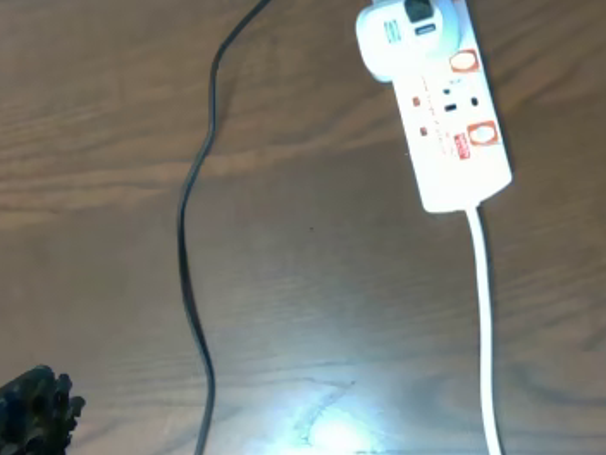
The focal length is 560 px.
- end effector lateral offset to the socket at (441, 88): 3.3 inches to the right
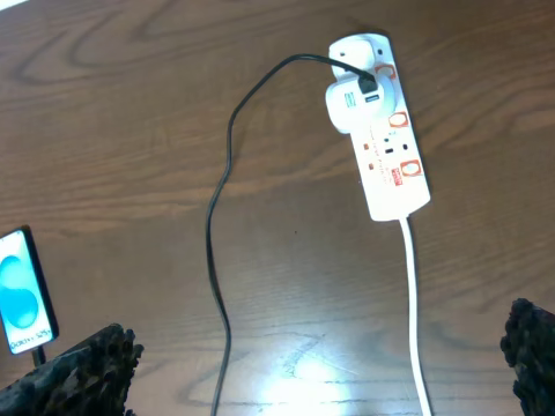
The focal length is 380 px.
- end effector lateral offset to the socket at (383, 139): 3.2 inches to the right
